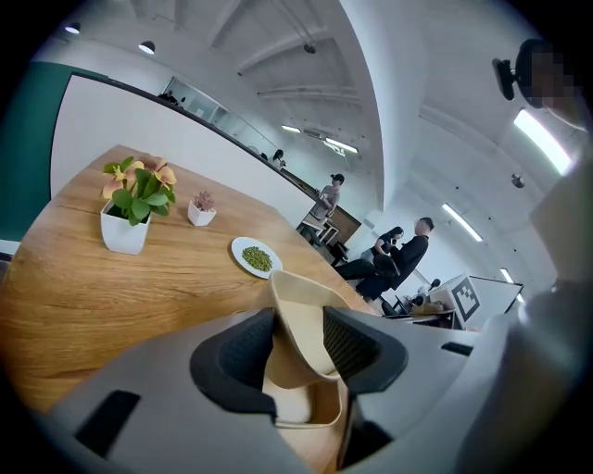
> Depth reading at the point at [355, 171] (feet)?
15 feet or so.
> Identify whichever of the point at [394, 301] and the point at [264, 220] lies farther from the camera.
The point at [394, 301] is the more distant one.
> What's the range from the camera to the point at [266, 278] (feet)?
Roughly 1 foot.
> For my depth test, please say which of the point at [208, 222] and the point at [422, 209] is the farther object.
The point at [422, 209].
> Estimate the true distance between the point at [264, 220] and the point at [355, 171]. Report lengths in feet.
I get 17 feet.
> What's the distance to the point at [424, 263] from the camera position (feet)?
It's roughly 10 feet from the lens.
